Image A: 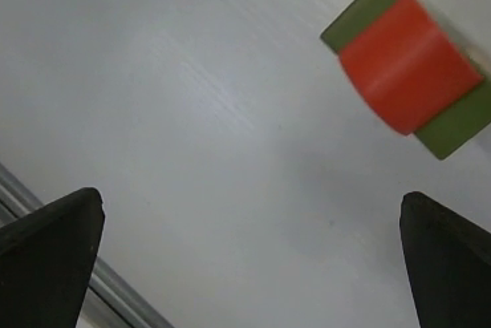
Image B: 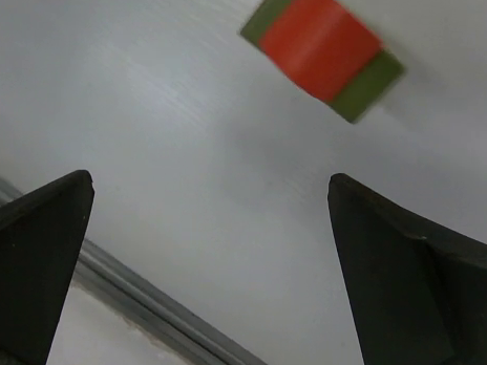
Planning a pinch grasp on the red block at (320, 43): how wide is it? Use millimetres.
35 mm.
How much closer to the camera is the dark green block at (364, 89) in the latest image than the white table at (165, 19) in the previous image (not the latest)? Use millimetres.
133 mm.
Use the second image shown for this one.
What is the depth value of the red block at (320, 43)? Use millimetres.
142 mm.
